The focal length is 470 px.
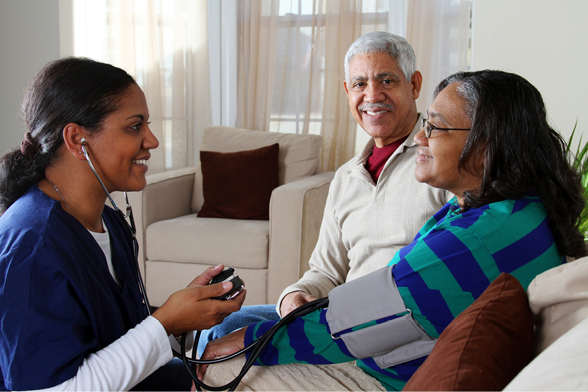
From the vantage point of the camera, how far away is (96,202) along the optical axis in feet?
3.38

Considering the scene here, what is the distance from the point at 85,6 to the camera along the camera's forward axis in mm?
3791

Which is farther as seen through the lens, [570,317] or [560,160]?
[560,160]

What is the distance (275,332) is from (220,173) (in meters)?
2.03

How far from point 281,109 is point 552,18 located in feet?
6.37

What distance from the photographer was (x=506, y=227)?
2.52ft

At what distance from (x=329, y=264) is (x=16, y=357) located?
3.00 ft

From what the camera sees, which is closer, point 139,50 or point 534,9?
point 534,9

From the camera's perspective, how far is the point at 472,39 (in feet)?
8.61

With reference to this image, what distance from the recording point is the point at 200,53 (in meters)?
3.79

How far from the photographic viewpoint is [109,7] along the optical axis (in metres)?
3.78

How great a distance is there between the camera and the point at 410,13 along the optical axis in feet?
10.8

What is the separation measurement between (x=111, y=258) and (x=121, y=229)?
0.13 metres

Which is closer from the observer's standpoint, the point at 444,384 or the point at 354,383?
the point at 444,384

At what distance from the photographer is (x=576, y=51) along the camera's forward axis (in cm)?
242

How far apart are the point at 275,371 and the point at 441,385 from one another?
0.50 metres

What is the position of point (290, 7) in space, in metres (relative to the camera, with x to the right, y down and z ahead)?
(-0.03, -1.44, 3.61)

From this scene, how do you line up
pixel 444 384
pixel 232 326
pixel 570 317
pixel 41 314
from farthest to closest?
pixel 232 326 → pixel 41 314 → pixel 570 317 → pixel 444 384

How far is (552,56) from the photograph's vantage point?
8.07 feet

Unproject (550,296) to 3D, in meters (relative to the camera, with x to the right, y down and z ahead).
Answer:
(0.33, 0.13, 0.60)

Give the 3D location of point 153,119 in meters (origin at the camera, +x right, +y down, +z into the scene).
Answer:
(-1.15, -0.62, 3.85)

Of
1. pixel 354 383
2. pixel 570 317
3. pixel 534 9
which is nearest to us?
pixel 570 317

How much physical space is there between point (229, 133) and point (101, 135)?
2293 millimetres
